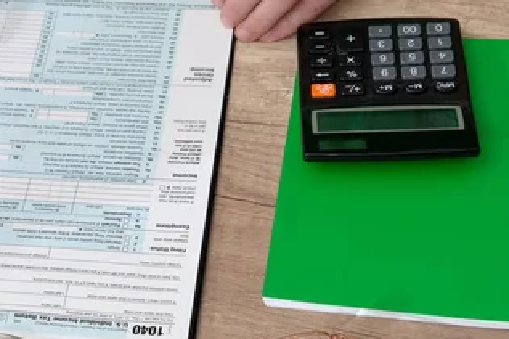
How far should the jaws open to grab the black calculator? Round it. Tell me briefly.
Approximately 11 cm.

depth from camera for the 1040 tax form at (40, 174)
Round it. Answer in a sentence.
That's 98 cm.

